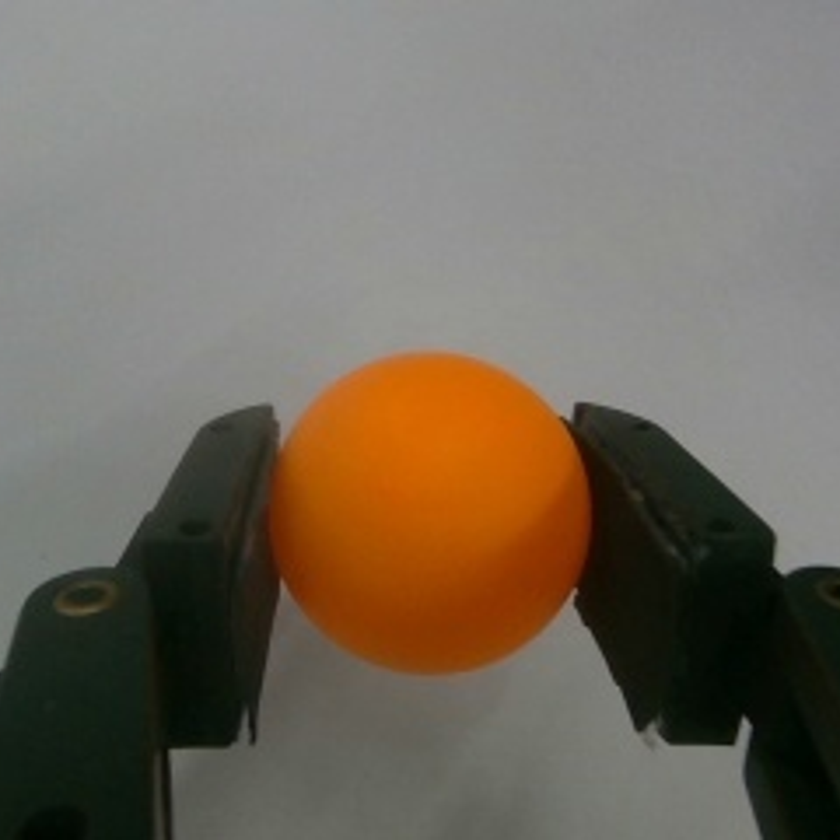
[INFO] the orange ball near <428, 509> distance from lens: 7 cm
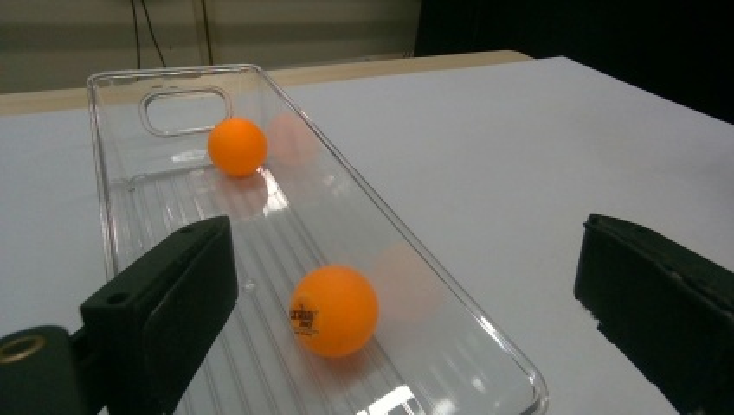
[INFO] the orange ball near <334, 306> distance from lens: 15 cm
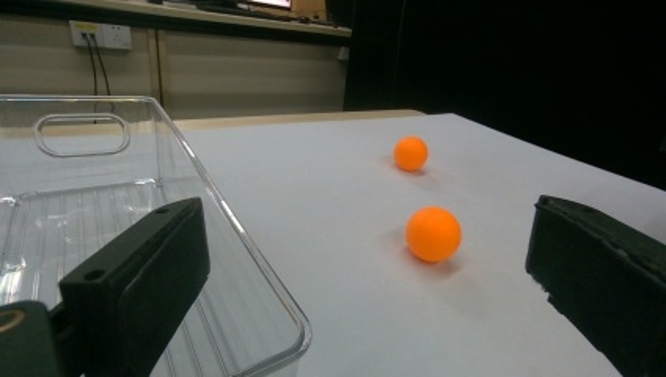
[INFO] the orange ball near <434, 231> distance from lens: 24 cm
